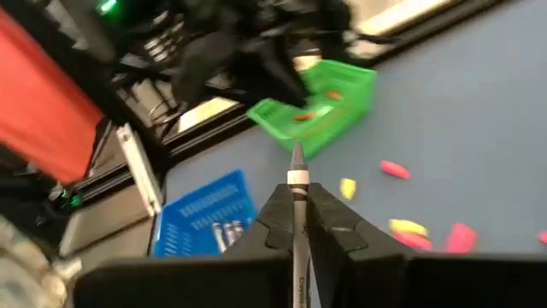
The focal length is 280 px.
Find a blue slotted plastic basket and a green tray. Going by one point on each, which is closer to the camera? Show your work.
Blue slotted plastic basket: pixel (217, 204), depth ≈ 34.7 cm
Green tray: pixel (335, 76), depth ≈ 42.8 cm
Compare the depths: 34.7 < 42.8
Closer to the camera: blue slotted plastic basket
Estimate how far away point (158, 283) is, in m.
0.036
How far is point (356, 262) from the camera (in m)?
0.055
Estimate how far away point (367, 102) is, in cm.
38.8
